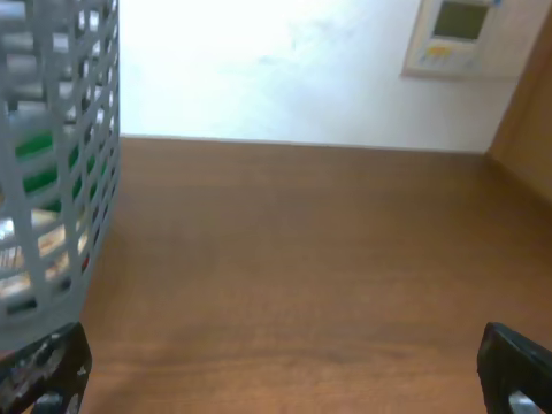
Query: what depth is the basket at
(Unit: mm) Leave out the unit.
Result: 198
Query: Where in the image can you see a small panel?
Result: <464, 33>
